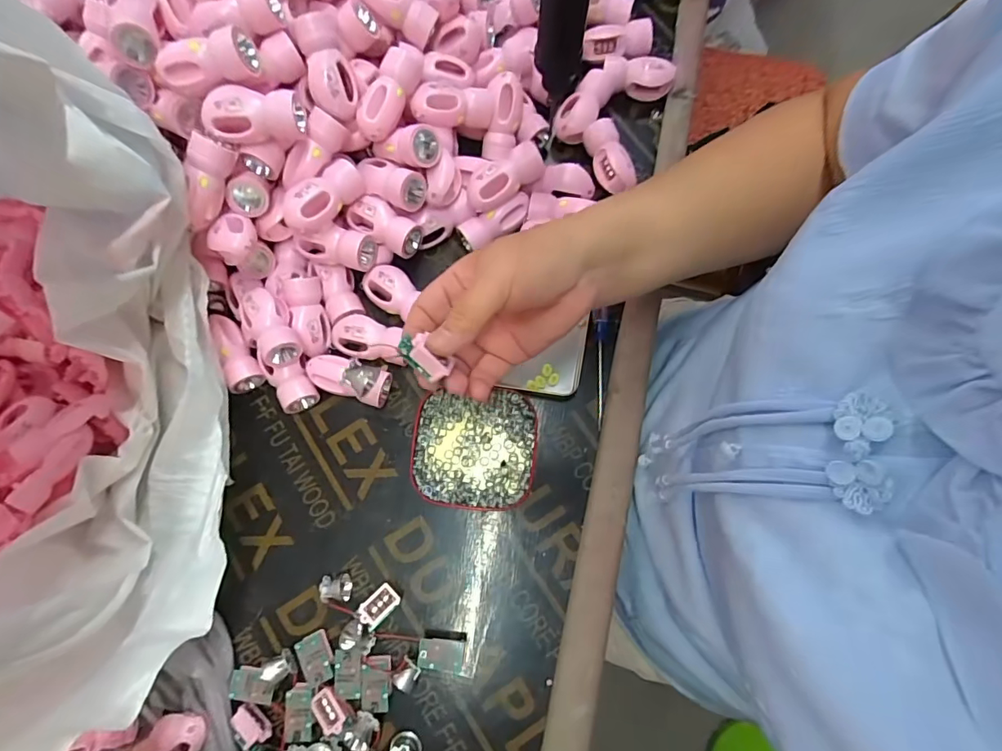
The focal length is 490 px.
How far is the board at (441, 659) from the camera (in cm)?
36.2
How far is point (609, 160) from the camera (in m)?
0.422
